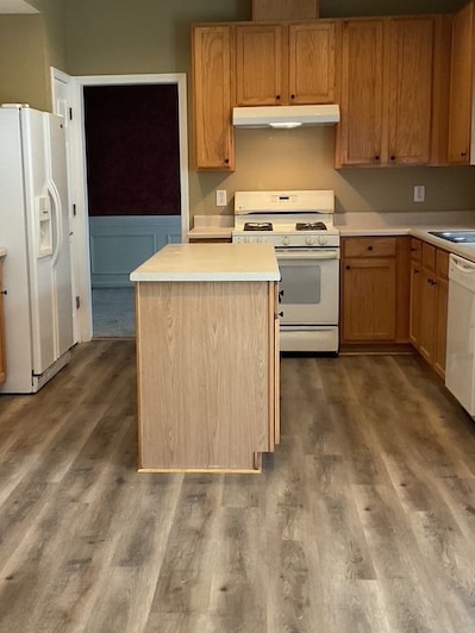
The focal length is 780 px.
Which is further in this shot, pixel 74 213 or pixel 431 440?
pixel 74 213

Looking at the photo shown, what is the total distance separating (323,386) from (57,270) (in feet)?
6.29

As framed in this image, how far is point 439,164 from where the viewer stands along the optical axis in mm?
5531

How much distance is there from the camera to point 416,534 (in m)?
2.81

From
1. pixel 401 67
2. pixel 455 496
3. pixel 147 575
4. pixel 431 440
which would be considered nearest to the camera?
pixel 147 575

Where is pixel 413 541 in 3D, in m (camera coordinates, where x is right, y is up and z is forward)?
(0.61, -0.78, 2.75)

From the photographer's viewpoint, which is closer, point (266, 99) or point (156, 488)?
point (156, 488)

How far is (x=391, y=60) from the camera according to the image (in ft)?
17.6

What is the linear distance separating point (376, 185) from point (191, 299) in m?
2.99

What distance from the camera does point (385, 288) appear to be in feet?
17.7

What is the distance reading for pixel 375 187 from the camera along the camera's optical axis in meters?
5.82

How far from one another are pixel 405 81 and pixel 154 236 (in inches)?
147

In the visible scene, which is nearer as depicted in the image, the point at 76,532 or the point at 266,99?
the point at 76,532

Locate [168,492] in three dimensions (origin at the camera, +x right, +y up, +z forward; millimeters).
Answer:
(-284, -717, 3183)

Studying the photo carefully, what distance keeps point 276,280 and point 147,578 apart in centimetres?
129

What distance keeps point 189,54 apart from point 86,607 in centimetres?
439

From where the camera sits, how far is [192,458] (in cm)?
339

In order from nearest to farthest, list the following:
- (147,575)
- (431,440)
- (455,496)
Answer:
(147,575)
(455,496)
(431,440)

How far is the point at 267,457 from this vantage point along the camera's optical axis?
356cm

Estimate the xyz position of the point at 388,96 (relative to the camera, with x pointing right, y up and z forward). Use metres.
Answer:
(1.05, 1.53, 5.41)

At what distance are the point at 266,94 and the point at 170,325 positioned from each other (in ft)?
8.92

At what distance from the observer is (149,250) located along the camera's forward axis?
8429 mm

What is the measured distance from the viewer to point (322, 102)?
17.8 feet
